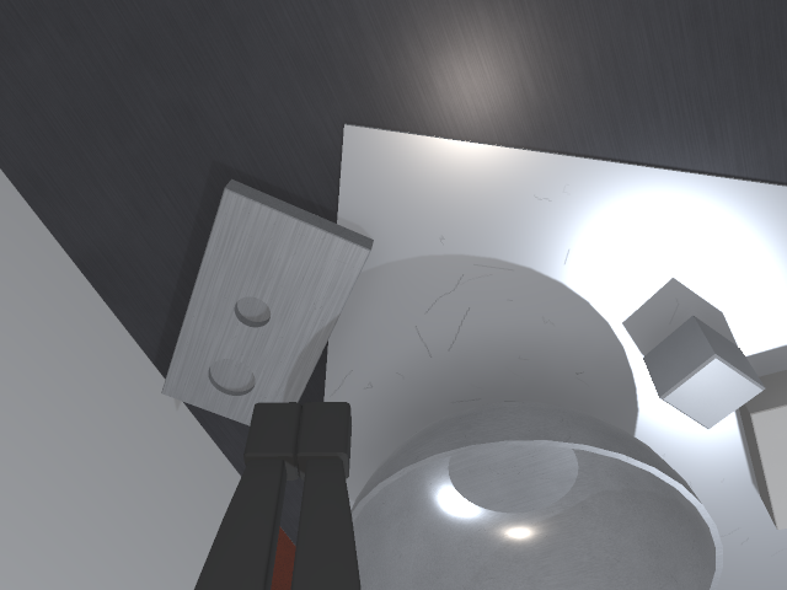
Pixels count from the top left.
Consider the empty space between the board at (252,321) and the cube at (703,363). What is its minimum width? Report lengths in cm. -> ~14.7 cm
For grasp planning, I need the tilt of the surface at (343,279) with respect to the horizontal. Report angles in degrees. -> ~0°
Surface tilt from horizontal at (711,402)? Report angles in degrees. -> ~0°
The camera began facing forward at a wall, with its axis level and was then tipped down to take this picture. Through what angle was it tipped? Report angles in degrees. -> ~57°
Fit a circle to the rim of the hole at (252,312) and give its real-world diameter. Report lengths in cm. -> ~1.8 cm
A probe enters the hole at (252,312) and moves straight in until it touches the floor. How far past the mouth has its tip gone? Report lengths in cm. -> ~0.5 cm
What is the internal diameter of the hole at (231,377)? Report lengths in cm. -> ~2.5 cm
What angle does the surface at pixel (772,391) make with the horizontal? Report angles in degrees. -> ~90°
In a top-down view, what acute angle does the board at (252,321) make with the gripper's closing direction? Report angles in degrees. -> ~66°
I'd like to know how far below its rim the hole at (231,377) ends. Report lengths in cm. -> ~0.3 cm
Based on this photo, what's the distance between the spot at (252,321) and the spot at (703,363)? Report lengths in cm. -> ~21.1 cm
